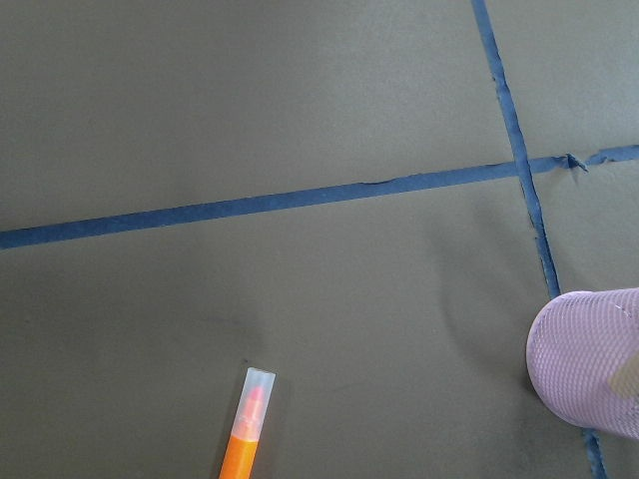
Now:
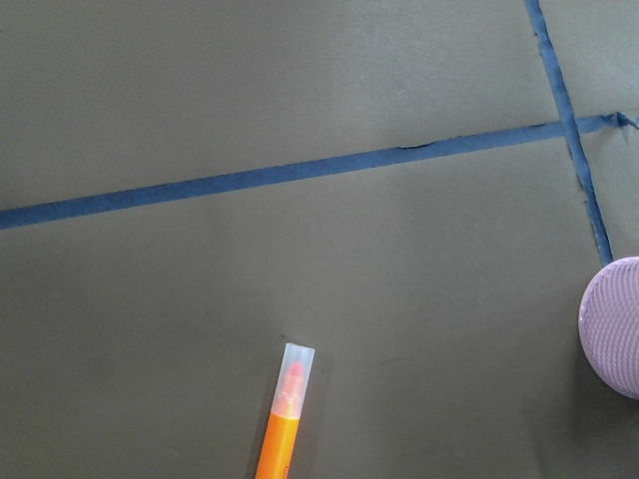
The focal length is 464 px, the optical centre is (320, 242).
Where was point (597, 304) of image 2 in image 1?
[542, 336]
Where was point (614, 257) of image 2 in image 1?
[561, 291]
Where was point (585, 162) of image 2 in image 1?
[537, 200]
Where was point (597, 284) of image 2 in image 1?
[544, 317]
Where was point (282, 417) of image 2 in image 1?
[241, 440]
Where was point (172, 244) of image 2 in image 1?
[142, 271]
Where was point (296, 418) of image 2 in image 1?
[254, 441]
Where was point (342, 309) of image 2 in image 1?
[304, 336]
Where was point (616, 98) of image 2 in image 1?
[567, 141]
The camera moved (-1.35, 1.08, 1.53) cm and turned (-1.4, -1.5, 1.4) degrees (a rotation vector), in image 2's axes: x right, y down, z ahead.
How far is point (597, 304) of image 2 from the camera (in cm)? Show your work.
Same point in image 1: (542, 336)
Lens distortion: small
Corrected for the turn = (542, 336) rotated by (1.4, 1.5, -1.4) degrees = (558, 320)
Parallax in x = 558 − 597 = -39 px
Pixels from centre = 558 − 320 = 238 px
Depth = (focal length × move right − pixels from centre × move ahead) / parallax = (464 × (-1.35) − 238 × 1.53) / (-39) = (-626.4 − 364.14) / (-39) = -990.54 / (-39) = 25.4 cm
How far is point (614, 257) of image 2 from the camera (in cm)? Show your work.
Same point in image 1: (561, 291)
Lens distortion: small
Corrected for the turn = (561, 291) rotated by (1.4, 1.5, -1.4) degrees = (577, 274)
Parallax in x = 577 − 614 = -37 px
Pixels from centre = 577 − 320 = 257 px
Depth = (focal length × move right − pixels from centre × move ahead) / parallax = (464 × (-1.35) − 257 × 1.53) / (-37) = (-626.4 − 393.21) / (-37) = -1019.61 / (-37) = 27.6 cm
